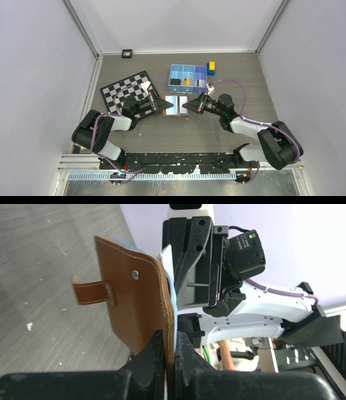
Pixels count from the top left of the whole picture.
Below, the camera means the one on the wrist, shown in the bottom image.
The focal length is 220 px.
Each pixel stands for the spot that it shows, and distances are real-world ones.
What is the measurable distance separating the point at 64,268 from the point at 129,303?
22.5cm

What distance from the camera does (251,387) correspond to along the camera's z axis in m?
0.03

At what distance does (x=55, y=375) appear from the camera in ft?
0.11

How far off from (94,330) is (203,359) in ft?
1.04

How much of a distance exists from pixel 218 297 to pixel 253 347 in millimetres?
992

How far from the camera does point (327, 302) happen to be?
82.3cm

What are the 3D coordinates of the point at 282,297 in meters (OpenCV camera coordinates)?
(0.216, -0.008, 0.436)

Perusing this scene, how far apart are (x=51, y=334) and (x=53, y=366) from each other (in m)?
0.04

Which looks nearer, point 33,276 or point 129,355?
point 33,276

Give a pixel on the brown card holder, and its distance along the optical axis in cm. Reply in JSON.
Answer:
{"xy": [130, 302], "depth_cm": 16.5}

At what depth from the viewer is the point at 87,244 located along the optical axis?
1.396ft

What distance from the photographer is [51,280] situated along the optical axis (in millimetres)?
306

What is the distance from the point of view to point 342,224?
0.69 meters

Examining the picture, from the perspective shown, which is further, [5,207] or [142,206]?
[142,206]

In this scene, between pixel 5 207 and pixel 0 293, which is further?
pixel 5 207

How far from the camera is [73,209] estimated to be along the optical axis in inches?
16.15

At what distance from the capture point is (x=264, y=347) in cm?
109.5

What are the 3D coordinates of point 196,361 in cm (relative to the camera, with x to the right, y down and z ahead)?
(1.0, 2.4, 8.9)
